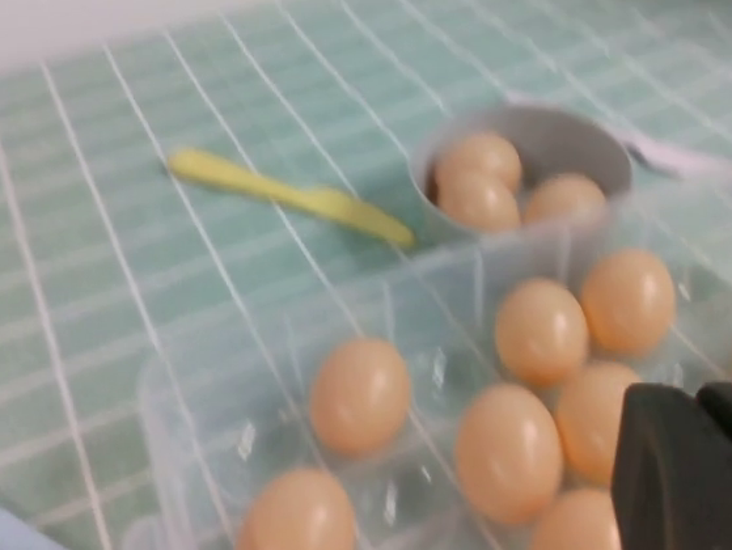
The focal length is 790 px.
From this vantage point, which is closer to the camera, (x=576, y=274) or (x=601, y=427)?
(x=601, y=427)

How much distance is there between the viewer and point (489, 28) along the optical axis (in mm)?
680

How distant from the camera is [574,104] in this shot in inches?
22.78

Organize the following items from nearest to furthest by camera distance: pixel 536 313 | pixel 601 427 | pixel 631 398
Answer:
pixel 631 398
pixel 601 427
pixel 536 313

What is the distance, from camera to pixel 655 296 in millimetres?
368

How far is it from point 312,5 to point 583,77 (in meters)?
0.27

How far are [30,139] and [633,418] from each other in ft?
1.92

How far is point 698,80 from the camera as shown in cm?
58.8

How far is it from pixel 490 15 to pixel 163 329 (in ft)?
1.39

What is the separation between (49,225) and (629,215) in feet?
1.18

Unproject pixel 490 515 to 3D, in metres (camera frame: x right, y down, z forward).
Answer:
(0.049, 0.095, 0.313)

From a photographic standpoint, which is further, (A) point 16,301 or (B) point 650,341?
(A) point 16,301

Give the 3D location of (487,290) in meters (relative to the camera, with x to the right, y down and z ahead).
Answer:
(0.062, 0.008, 0.404)

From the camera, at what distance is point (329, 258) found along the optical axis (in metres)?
0.47

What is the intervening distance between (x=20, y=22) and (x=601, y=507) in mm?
599

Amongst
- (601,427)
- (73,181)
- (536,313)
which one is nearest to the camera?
(601,427)

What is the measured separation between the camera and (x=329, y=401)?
0.35m

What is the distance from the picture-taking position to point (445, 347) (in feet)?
1.35

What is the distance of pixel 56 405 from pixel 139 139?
0.812 ft

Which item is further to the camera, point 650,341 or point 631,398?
point 650,341

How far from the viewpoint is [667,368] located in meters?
0.39

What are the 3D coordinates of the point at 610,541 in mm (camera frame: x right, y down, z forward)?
(85, 93, 276)

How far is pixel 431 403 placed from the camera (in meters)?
0.39
